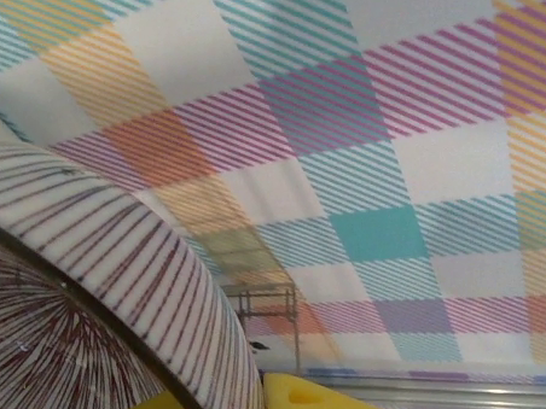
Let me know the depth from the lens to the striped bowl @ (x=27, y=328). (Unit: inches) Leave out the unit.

4.5

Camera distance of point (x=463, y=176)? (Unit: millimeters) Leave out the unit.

429

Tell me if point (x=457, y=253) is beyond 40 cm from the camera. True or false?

true

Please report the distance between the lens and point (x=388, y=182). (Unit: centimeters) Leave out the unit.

45.3

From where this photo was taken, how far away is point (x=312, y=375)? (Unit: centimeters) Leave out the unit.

84.6

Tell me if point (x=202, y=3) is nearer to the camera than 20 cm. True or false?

false

